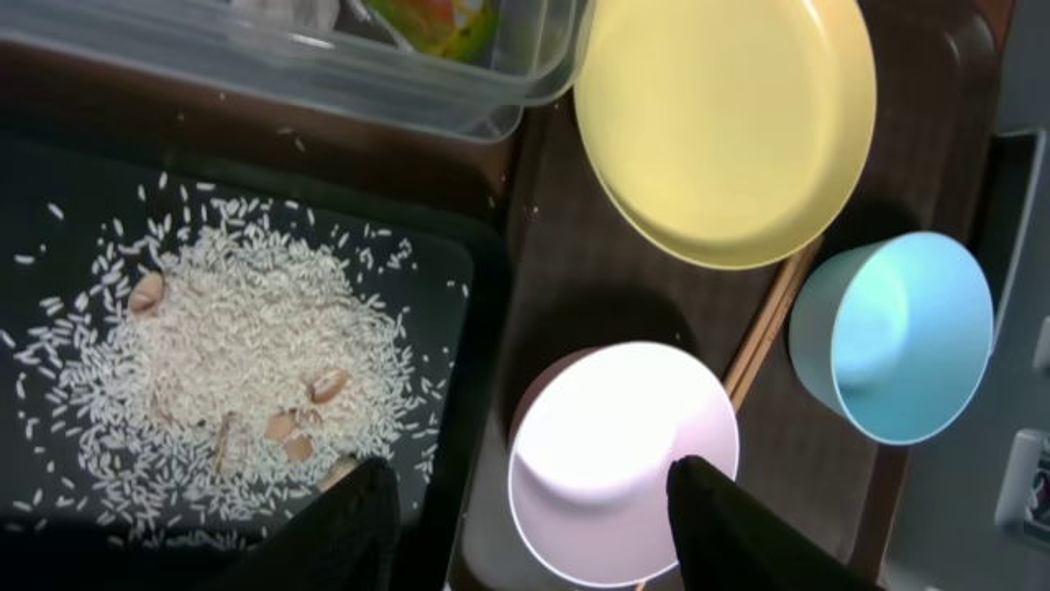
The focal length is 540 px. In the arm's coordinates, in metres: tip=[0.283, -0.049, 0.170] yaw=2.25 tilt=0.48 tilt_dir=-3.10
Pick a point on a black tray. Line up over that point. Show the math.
Black tray: at (74, 171)
Where the gripper would land: (419, 337)
Error right in the image ≈ -0.139 m
Error up in the image ≈ 0.073 m
Image right, in the arm's axes = (cos(yaw), sin(yaw)) = (cos(2.25), sin(2.25)) = (-0.628, 0.778)
Image up, in the arm's axes = (-sin(yaw), cos(yaw)) = (-0.778, -0.628)
Move = error right × image right + error up × image up = -0.139 × (-0.628, 0.778) + 0.073 × (-0.778, -0.628) = (0.030, -0.154) m
Target = tip + move = (0.283, -0.049) + (0.030, -0.154) = (0.313, -0.203) m
Distance to move = √(0.030² + (-0.154)²) = 0.157 m
Lined up to begin with (within 0.02 m)? 0.157 ≥ 0.02, so no
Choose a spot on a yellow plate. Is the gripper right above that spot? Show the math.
Yellow plate: at (727, 82)
Where the gripper would land: (419, 337)
Error right in the image ≈ 0.169 m
Error up in the image ≈ 0.139 m
Image right, in the arm's axes = (cos(yaw), sin(yaw)) = (cos(2.25), sin(2.25)) = (-0.628, 0.778)
Image up, in the arm's axes = (-sin(yaw), cos(yaw)) = (-0.778, -0.628)
Move = error right × image right + error up × image up = 0.169 × (-0.628, 0.778) + 0.139 × (-0.778, -0.628) = (-0.214, 0.044) m
Target = tip + move = (0.283, -0.049) + (-0.214, 0.044) = (0.069, -0.005) m
Distance to move = √((-0.214)² + 0.044²) = 0.218 m
Lined up (within 0.02 m)? 0.218 ≥ 0.02, so no
